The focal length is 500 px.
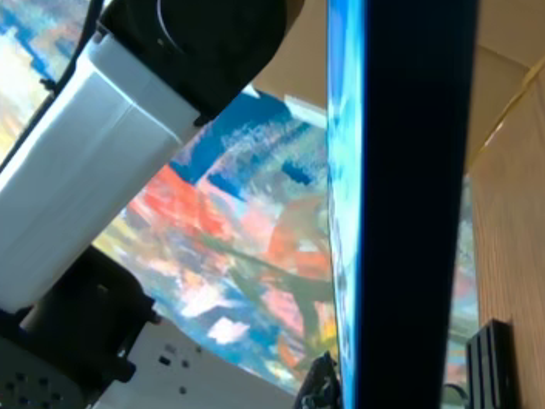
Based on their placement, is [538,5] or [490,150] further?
[490,150]

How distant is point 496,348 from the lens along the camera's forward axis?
1.657 feet

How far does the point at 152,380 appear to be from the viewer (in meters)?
0.357

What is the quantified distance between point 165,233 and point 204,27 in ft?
3.207

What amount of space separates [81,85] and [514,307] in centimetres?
49.3

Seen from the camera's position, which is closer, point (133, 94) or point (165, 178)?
point (133, 94)

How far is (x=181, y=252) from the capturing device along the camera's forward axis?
1177 mm

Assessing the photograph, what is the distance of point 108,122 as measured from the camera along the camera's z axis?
0.228 m

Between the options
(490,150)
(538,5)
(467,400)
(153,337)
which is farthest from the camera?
(490,150)

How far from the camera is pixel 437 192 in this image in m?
0.042

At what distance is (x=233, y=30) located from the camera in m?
0.200

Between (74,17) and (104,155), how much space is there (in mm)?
693

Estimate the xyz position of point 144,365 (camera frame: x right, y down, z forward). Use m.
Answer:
(-0.087, 0.111, 0.360)

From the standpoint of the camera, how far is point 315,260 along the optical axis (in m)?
1.093

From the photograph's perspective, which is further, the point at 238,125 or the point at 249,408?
the point at 238,125

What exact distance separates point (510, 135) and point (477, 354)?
13.52 inches

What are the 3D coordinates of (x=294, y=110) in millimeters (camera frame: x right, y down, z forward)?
(39, -158, 845)

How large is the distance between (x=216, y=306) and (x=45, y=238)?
1.046 m

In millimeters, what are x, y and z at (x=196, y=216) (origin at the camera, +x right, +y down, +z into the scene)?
(-154, 26, 1088)

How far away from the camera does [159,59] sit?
0.209m

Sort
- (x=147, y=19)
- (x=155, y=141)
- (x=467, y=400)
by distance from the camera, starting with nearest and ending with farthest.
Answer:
(x=147, y=19), (x=155, y=141), (x=467, y=400)

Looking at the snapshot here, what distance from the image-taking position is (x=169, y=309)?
133.7 cm
